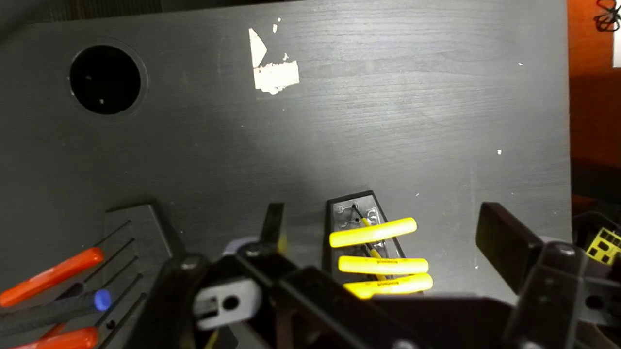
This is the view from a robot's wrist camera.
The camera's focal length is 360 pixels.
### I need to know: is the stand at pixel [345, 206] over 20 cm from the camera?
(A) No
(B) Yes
B

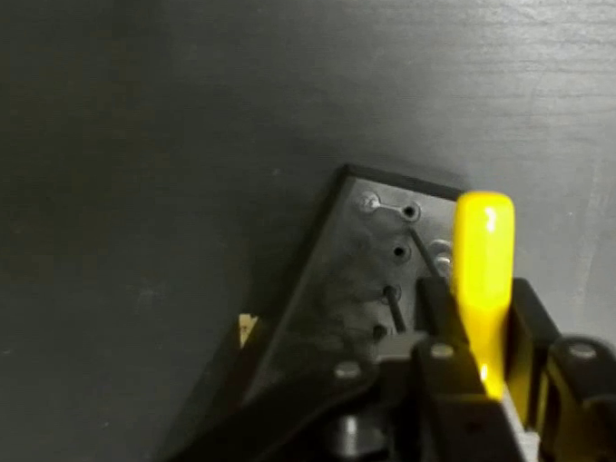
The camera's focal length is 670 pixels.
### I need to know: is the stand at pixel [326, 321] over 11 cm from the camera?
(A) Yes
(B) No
A

